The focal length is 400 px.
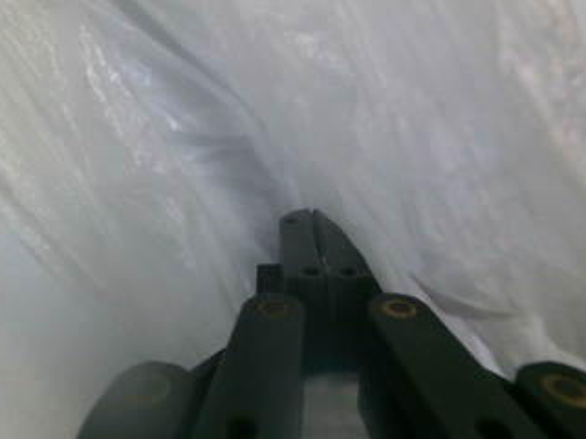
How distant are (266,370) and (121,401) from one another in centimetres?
2.0

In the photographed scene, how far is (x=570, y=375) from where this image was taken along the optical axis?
0.059 metres

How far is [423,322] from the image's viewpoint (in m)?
0.069

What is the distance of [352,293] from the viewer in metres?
0.083

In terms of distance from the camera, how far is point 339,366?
0.083 m

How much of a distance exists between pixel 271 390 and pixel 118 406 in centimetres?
2.1

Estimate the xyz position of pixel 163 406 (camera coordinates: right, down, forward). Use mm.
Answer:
(-17, 25, 52)

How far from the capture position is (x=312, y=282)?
8.2 centimetres

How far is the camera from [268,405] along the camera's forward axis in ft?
0.166

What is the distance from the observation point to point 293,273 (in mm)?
83

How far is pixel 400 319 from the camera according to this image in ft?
0.230

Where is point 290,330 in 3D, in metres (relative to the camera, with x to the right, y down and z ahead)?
(-0.001, 0.019, 0.066)

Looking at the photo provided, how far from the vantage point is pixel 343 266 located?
0.087m

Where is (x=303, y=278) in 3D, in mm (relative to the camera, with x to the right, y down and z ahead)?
(2, 12, 82)

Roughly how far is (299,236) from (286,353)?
40mm
